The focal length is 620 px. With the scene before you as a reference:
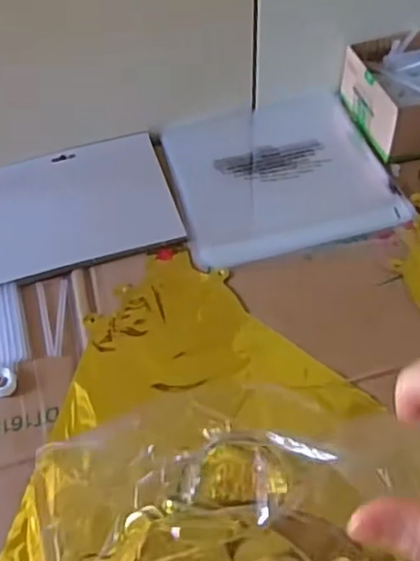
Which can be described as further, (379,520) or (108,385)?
(108,385)

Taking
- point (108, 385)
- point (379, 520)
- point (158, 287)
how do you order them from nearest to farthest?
point (379, 520) → point (108, 385) → point (158, 287)

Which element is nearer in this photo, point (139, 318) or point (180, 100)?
point (139, 318)

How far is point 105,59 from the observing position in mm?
659

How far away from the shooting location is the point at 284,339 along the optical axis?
529 mm

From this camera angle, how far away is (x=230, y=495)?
0.924ft

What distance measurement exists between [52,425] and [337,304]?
10.19 inches

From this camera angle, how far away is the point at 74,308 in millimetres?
557

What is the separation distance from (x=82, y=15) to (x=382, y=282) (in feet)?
1.337

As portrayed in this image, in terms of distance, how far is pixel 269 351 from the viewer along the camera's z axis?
1.723ft

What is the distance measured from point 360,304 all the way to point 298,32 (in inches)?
13.93

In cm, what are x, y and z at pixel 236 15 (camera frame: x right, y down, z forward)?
(3.0, -29.8, 68.4)

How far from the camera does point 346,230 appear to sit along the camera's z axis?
60.1cm

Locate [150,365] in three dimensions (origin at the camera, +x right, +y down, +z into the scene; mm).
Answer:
(-50, 70, 524)

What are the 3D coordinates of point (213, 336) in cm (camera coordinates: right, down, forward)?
(0.3, 4.8, 53.7)

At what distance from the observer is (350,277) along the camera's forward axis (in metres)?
0.568

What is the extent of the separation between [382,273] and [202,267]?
0.529 feet

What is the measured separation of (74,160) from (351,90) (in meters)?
0.316

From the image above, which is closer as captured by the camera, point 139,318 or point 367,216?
point 139,318

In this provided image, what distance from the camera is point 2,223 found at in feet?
2.043

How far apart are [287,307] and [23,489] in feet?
0.847

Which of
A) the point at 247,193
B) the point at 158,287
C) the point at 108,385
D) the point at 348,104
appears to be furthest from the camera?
the point at 348,104

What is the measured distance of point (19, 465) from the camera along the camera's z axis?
47.5 cm
